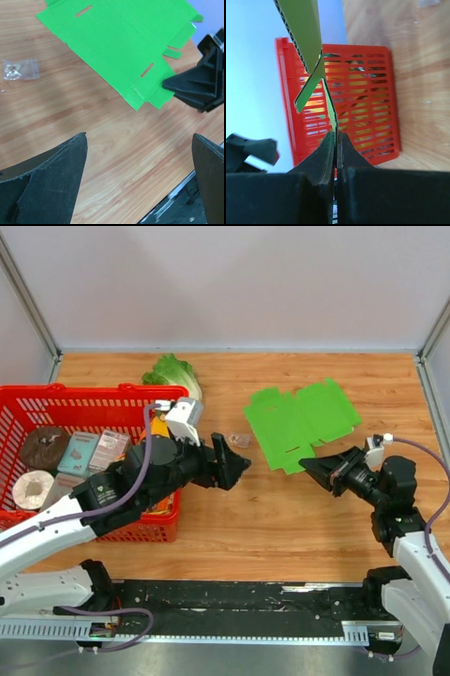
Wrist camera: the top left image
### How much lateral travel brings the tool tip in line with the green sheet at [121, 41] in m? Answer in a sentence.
The lateral offset of the green sheet at [121, 41] from the gripper fingertips is 0.027 m to the left.

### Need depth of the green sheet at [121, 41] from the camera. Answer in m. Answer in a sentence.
Relative to the camera, the green sheet at [121, 41] sits at a depth of 0.290 m.

